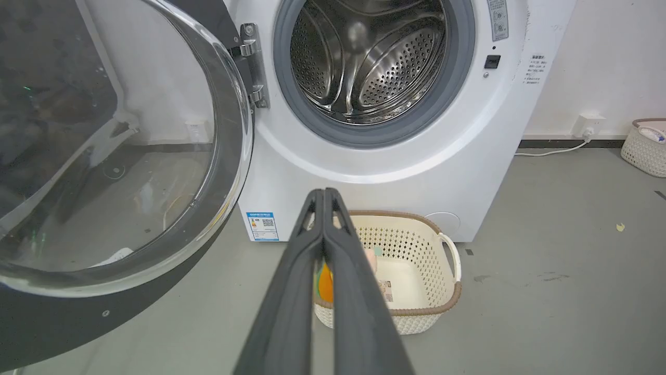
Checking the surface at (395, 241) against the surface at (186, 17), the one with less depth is the surface at (186, 17).
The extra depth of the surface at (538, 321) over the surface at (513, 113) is 0.081 m.
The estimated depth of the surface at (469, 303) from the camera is 0.579 m.
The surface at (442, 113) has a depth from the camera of 0.489 m.
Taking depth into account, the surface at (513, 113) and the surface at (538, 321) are 0.459 m apart.
